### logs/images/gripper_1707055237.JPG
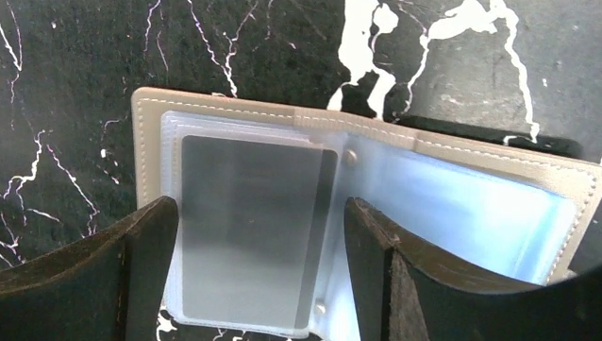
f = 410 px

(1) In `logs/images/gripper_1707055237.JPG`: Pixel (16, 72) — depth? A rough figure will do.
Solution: 158 mm
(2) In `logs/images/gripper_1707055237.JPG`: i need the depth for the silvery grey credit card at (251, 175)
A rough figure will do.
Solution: 156 mm
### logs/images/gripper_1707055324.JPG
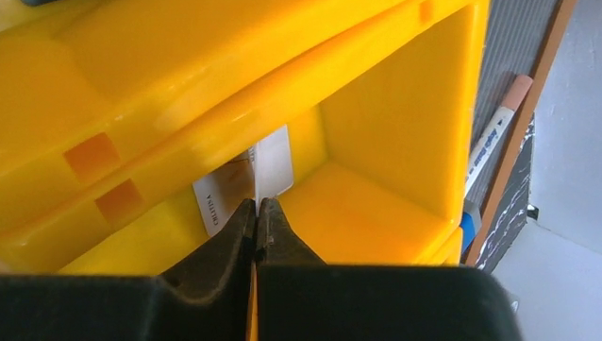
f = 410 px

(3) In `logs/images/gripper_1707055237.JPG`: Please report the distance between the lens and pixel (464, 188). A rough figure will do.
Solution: 146 mm
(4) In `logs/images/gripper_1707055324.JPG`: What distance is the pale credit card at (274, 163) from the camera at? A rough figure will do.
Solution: 201 mm
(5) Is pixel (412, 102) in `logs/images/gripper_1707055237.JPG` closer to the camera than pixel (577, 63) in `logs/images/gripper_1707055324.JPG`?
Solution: yes
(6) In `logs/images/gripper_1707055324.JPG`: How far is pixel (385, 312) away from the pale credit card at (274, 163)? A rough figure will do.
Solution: 171 mm
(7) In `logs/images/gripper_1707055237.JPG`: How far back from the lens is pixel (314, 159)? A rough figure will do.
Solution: 152 mm
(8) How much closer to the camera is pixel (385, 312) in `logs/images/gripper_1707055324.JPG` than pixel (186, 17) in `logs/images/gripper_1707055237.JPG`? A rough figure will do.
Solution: 107 mm
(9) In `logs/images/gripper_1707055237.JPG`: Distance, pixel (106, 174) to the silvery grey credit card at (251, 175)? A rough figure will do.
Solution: 67 mm
